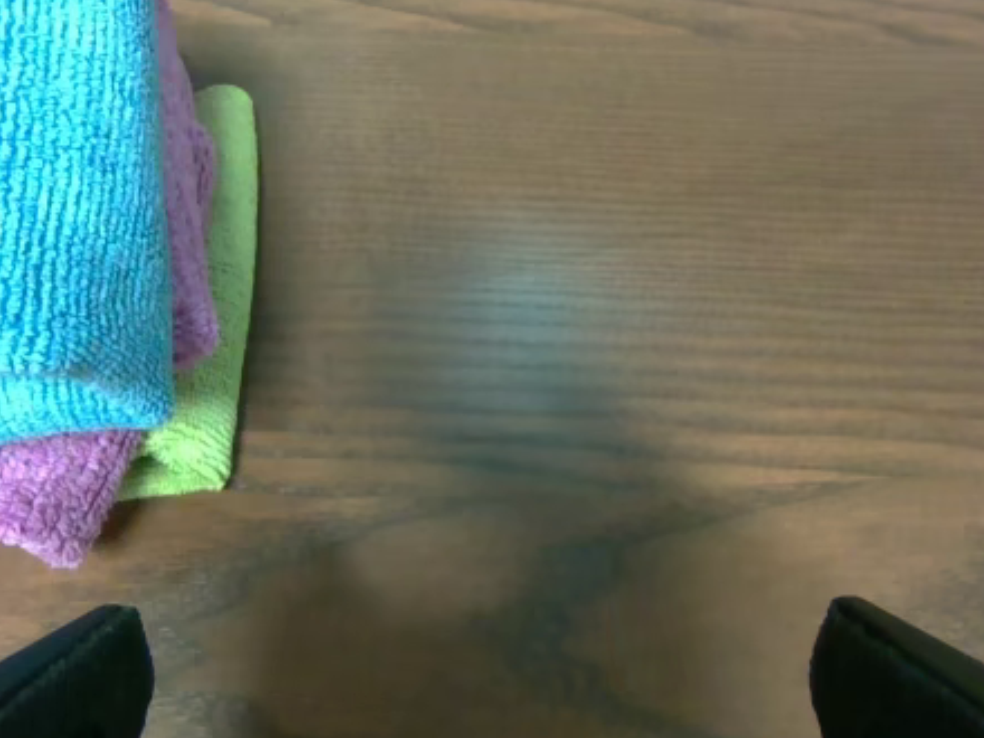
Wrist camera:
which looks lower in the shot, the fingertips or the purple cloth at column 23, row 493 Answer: the fingertips
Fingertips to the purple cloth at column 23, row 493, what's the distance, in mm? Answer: 98 mm
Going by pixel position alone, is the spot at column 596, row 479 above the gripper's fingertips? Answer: yes
